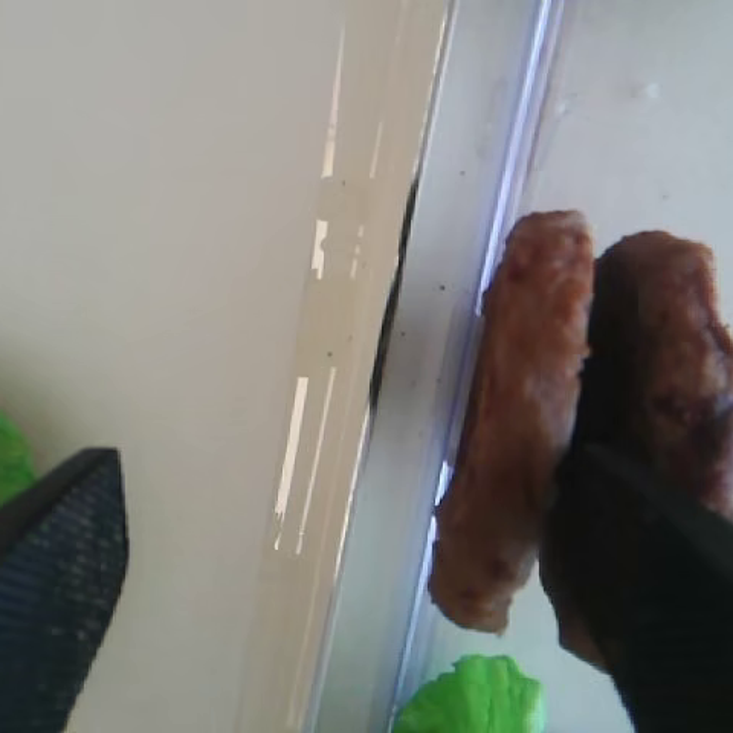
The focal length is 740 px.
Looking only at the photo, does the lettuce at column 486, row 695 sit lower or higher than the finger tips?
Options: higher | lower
lower
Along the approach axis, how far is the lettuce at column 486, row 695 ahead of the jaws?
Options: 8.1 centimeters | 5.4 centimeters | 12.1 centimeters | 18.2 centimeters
5.4 centimeters
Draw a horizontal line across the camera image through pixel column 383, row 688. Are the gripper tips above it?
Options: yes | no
yes
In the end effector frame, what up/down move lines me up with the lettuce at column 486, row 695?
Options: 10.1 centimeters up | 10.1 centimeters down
10.1 centimeters down
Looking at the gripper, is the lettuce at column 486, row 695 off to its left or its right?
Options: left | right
right
